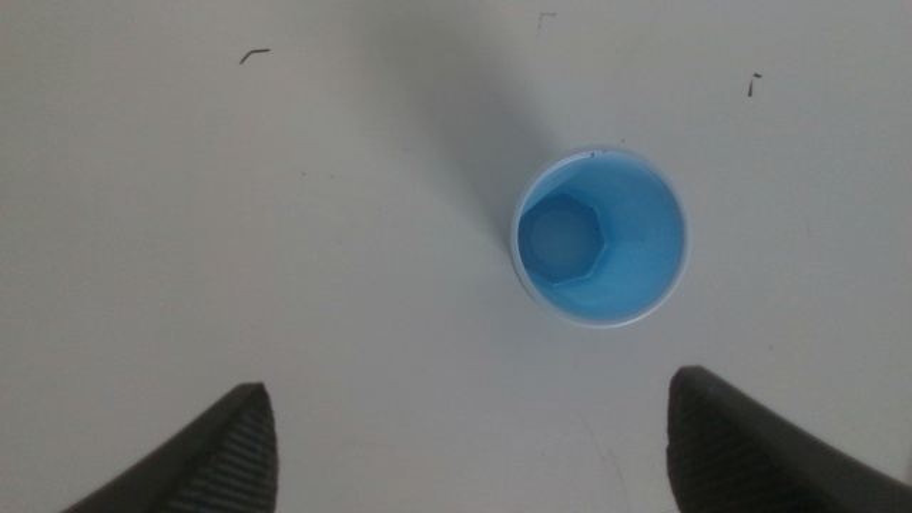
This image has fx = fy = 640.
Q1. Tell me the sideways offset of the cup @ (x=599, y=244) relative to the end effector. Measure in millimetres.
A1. right 67 millimeters

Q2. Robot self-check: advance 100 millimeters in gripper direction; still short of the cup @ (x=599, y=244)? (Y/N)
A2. Y

